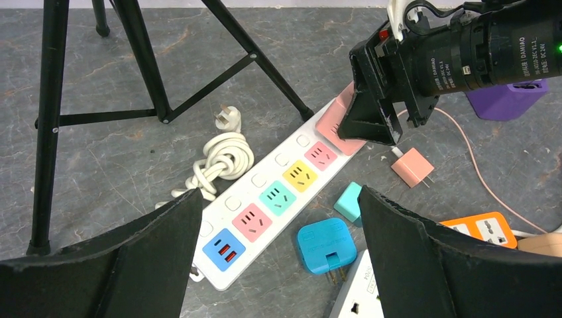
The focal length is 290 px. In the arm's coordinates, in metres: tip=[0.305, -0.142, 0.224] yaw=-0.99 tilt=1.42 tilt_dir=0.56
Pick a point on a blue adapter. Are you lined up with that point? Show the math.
Blue adapter: pixel (325, 240)
Spot straight below the gripper: (257, 269)
Gap right in the picture ≈ 0.077 m
Gap up in the picture ≈ 0.032 m
Picture right, in the arm's axes = (cos(yaw), sin(yaw)) = (cos(-0.99), sin(-0.99)) = (0.549, -0.836)
Picture up, in the arm's axes = (-sin(yaw), cos(yaw)) = (0.836, 0.549)
Move = gap right × picture right + gap up × picture up = 0.077 × (0.549, -0.836) + 0.032 × (0.836, 0.549) = (0.069, -0.047) m
Target = tip + move = (0.305, -0.142) + (0.069, -0.047) = (0.374, -0.189) m
Distance to move = √(0.069² + (-0.047)²) = 0.083 m
Lined up (within 0.02 m)? 0.083 ≥ 0.02, so no
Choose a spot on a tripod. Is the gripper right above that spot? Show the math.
Tripod: pixel (50, 122)
Spot straight below the gripper: (257, 269)
Gap right in the picture ≈ -0.176 m
Gap up in the picture ≈ 0.082 m
Picture right, in the arm's axes = (cos(yaw), sin(yaw)) = (cos(-0.99), sin(-0.99)) = (0.549, -0.836)
Picture up, in the arm's axes = (-sin(yaw), cos(yaw)) = (0.836, 0.549)
Move = gap right × picture right + gap up × picture up = -0.176 × (0.549, -0.836) + 0.082 × (0.836, 0.549) = (-0.028, 0.192) m
Target = tip + move = (0.305, -0.142) + (-0.028, 0.192) = (0.277, 0.050) m
Distance to move = √((-0.028)² + 0.192²) = 0.194 m
Lined up (within 0.02 m)? 0.194 ≥ 0.02, so no
